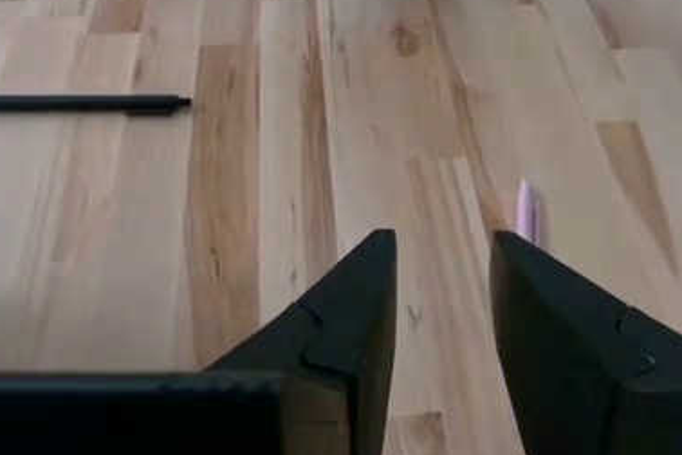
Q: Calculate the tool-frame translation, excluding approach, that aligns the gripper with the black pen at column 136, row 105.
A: left 18.5 centimeters, down 4.4 centimeters
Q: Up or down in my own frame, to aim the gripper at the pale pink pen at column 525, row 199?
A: down
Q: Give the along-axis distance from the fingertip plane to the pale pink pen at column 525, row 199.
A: 23.7 centimeters
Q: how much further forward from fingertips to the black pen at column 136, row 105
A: 27.7 centimeters
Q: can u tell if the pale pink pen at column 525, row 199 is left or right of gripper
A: right
